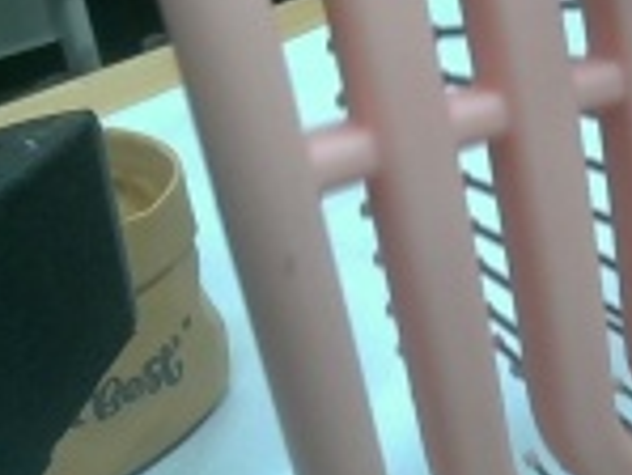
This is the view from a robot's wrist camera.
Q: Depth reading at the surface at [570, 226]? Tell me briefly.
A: 52 mm, roughly.
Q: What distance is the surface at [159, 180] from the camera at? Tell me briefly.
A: It's 279 mm away.
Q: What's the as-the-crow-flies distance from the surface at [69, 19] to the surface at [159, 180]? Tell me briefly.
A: 1645 mm or so.
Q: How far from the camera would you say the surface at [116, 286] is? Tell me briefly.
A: Somewhere near 112 mm.
